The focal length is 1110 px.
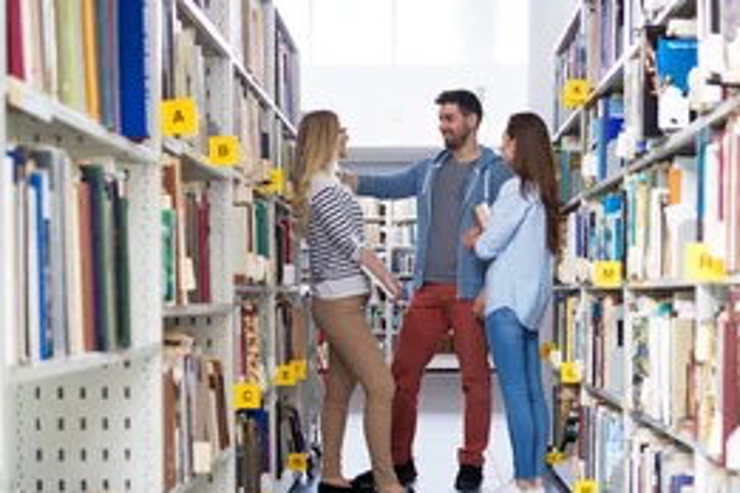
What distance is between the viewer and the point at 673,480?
2578 mm

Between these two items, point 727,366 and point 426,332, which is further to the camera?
point 426,332

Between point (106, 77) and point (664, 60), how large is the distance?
1390 millimetres

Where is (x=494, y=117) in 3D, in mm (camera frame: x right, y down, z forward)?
(1092, -1118, 9635)

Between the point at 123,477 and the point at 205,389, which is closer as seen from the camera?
the point at 123,477

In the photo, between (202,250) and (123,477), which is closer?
(123,477)

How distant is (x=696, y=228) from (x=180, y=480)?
4.45 feet

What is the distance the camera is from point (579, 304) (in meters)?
4.31

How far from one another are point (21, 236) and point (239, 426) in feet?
6.38

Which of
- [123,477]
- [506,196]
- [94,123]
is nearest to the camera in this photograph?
[94,123]

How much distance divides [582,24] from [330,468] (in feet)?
6.75

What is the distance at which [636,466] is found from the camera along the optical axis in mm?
2992

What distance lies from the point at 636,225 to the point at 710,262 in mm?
987

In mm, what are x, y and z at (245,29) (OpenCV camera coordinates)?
(-432, -757, 3950)

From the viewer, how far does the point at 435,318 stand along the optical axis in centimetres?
460

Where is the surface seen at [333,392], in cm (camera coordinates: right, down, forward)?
(-14, 58, 436)

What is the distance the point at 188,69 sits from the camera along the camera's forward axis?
114 inches

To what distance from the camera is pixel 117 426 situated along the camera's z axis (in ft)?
7.57

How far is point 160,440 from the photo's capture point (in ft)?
7.71

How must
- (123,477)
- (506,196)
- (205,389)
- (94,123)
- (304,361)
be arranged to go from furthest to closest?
(304,361)
(506,196)
(205,389)
(123,477)
(94,123)

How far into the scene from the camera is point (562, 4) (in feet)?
17.7

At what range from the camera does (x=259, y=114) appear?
420 cm

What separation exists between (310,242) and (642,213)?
1.43 metres
